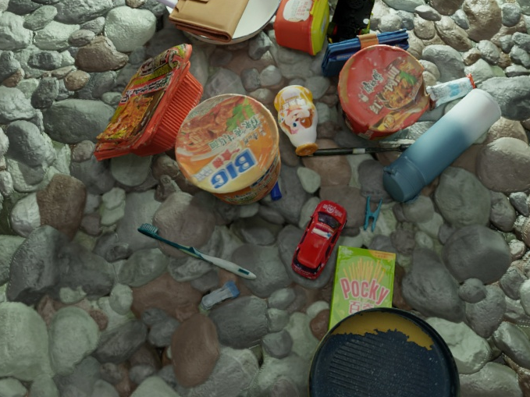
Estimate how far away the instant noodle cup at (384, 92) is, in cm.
110.9
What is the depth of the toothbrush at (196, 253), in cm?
104.8
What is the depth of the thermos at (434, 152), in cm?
111.2
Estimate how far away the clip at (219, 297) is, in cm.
101.8
